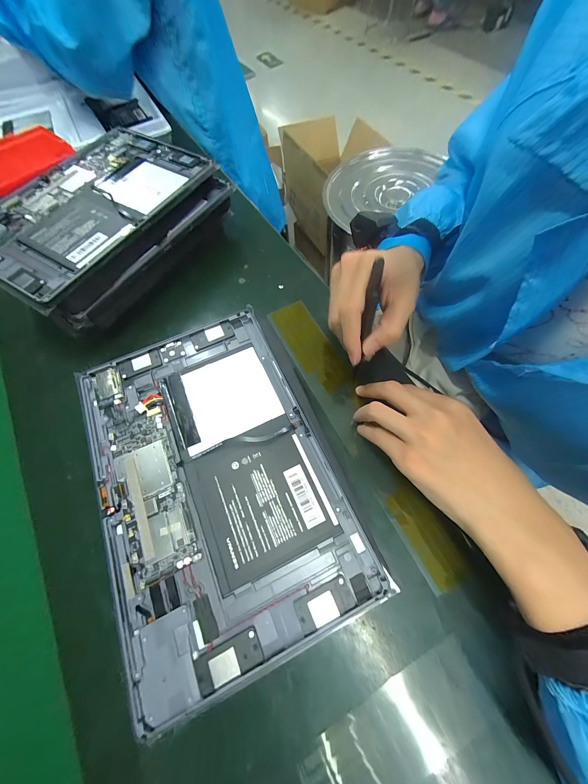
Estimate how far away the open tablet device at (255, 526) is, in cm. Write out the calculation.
Edges: (109, 362), (272, 670)
Actual span ≈ 27.3 cm
Apparent span = √((272 − 109)² + (670 − 362)²) = 348 px
Focal length ≈ 260 px
Depth = focal length × actual span ÷ apparent span = 260 × 27.3 ÷ 348 = 20.4 cm
